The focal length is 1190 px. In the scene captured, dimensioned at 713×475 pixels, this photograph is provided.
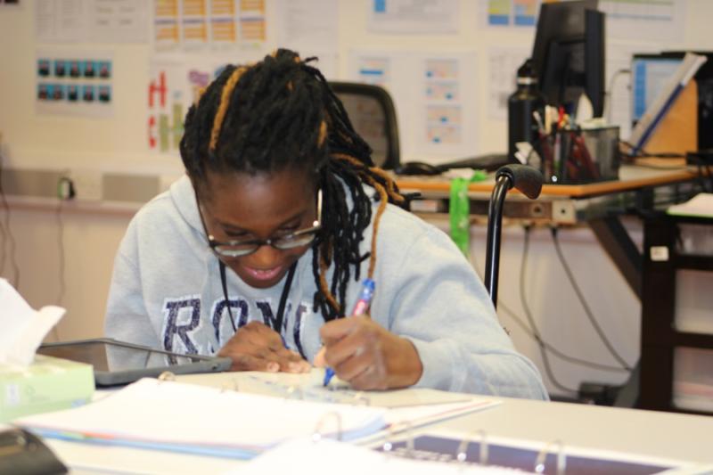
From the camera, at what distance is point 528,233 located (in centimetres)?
385

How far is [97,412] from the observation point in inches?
46.0

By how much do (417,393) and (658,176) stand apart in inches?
76.9

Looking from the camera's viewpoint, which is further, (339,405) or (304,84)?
(304,84)

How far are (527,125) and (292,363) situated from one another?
6.11 ft

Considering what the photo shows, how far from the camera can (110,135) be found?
4492 millimetres

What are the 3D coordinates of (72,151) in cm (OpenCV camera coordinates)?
(-109, -33, 455)

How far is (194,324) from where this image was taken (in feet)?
5.59

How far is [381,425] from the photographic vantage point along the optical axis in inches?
44.7

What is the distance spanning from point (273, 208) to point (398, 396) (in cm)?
32

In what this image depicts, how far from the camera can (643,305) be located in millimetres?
2988

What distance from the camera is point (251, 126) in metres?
1.51

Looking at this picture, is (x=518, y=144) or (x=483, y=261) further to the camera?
(x=483, y=261)

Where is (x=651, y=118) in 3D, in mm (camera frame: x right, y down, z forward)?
(839, -337, 3385)

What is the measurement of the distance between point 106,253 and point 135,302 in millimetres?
2831

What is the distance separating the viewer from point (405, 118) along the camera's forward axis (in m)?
4.02

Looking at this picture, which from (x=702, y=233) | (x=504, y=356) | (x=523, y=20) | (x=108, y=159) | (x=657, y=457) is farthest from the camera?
(x=108, y=159)

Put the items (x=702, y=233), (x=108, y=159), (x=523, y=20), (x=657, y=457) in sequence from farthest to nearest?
(x=108, y=159), (x=523, y=20), (x=702, y=233), (x=657, y=457)

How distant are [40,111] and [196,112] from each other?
3.22 m

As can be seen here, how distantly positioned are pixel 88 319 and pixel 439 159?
1.56m

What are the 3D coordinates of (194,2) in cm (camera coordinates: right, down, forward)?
(-59, -85, 432)

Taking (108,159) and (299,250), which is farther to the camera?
(108,159)

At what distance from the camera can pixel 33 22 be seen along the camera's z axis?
4.61 meters
